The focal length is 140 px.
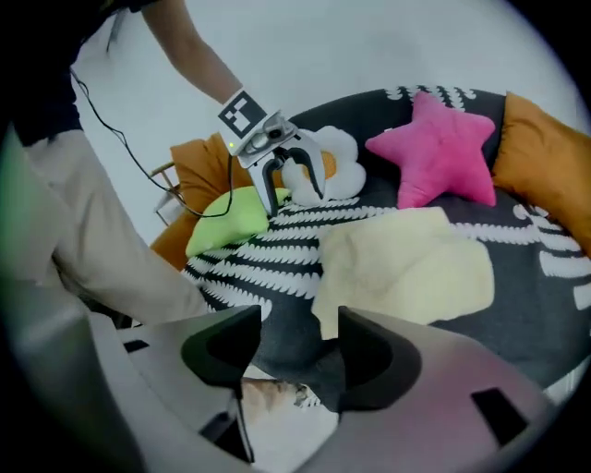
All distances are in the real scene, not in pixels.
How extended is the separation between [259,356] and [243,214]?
0.331 metres

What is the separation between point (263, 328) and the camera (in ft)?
0.682

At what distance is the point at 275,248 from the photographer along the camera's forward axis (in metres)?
0.332

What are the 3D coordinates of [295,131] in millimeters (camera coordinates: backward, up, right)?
(-183, 163, -3)

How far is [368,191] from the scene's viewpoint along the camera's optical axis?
14.36 inches

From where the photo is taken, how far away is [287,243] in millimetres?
328

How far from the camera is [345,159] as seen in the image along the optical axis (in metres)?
0.391

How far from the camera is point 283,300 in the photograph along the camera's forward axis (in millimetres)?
230

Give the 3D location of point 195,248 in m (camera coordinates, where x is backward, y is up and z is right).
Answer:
(-0.375, -0.032, -0.311)

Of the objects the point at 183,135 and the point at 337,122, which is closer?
the point at 337,122

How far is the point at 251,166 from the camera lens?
0.690ft

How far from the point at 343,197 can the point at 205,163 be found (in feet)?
1.868

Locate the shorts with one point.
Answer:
(406,264)

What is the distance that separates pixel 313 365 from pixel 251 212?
1.189ft

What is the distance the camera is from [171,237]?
481mm

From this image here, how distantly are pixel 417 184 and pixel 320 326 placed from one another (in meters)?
0.342

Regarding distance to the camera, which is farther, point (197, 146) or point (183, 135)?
point (183, 135)
